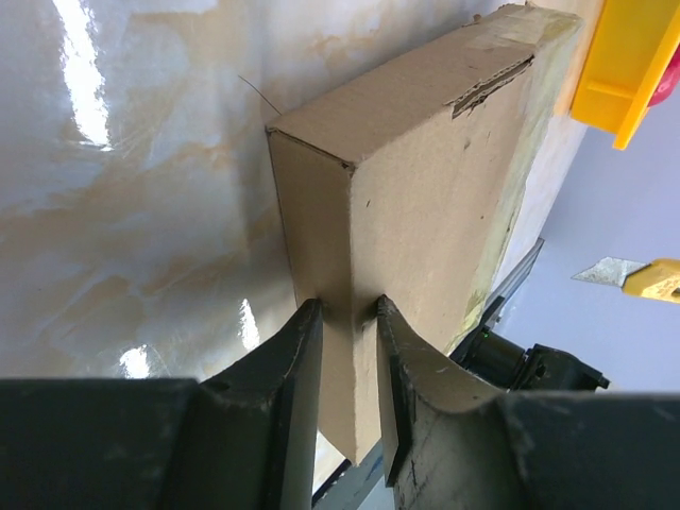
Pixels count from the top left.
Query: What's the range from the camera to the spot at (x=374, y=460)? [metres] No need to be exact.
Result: Maybe 0.40 m.
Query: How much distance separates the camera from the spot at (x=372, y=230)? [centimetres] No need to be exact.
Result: 11 cm or so.
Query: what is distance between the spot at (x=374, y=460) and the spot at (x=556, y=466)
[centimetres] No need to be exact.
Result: Roughly 41 cm in a straight line.
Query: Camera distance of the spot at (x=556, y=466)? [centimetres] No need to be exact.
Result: 3 cm from the camera.
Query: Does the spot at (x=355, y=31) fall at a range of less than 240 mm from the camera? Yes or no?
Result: Yes.
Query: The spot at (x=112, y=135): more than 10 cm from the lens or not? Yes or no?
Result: No.
